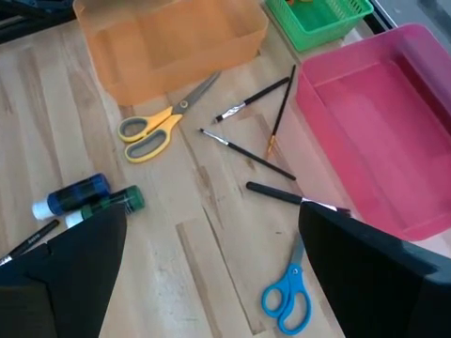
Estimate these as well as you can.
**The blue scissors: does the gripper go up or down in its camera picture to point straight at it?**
down

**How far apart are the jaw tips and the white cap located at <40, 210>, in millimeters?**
359mm

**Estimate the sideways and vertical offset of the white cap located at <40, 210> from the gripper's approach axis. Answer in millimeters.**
207mm to the left, 139mm down

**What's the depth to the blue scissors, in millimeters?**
368mm

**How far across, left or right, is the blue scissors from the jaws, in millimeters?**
108mm to the right

